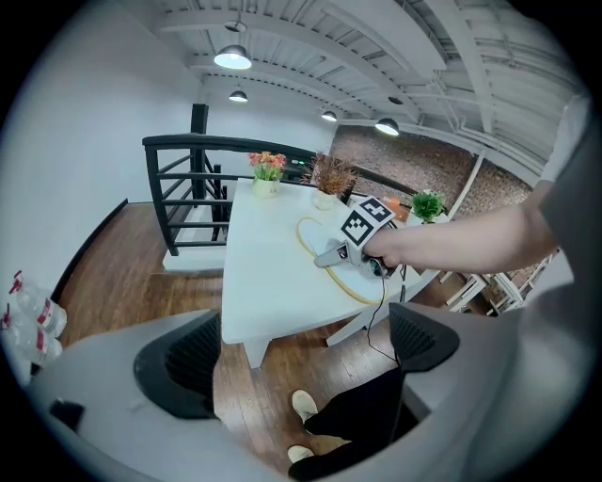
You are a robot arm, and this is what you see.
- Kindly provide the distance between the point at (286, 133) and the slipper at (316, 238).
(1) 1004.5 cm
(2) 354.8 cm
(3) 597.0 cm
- 3
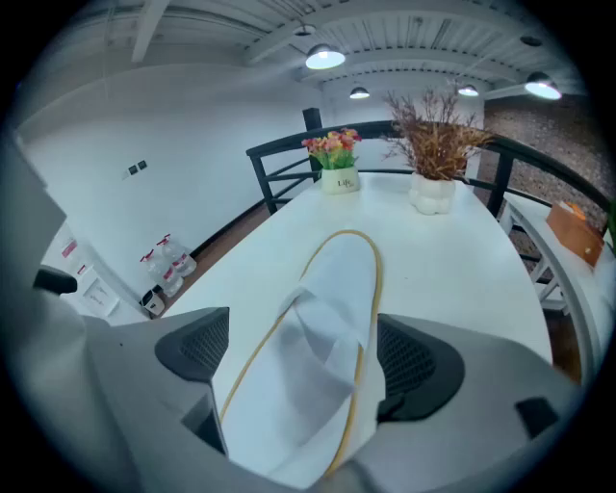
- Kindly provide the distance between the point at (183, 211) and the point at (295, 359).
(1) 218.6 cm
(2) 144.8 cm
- 1
